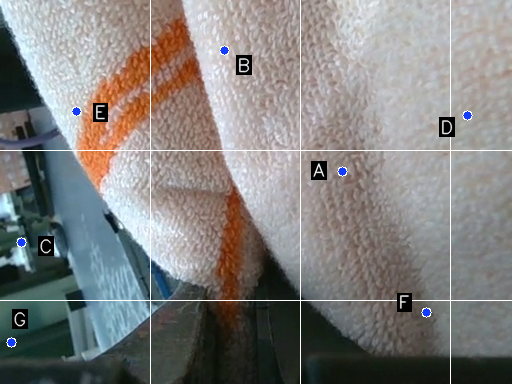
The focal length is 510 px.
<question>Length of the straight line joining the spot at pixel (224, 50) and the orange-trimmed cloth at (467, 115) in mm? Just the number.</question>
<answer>43</answer>
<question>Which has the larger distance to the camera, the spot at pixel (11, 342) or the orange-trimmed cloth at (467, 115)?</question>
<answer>spot at pixel (11, 342)</answer>
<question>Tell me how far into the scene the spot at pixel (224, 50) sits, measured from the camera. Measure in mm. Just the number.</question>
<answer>92</answer>
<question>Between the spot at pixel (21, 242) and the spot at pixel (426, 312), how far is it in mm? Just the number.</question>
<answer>3135</answer>
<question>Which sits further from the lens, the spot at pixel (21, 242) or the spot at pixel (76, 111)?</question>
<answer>spot at pixel (21, 242)</answer>
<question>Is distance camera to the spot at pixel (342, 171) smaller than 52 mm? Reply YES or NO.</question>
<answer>NO</answer>
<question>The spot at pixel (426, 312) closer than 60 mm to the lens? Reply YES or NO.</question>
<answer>NO</answer>
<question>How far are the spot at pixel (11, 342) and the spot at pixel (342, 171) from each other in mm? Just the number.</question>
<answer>4920</answer>
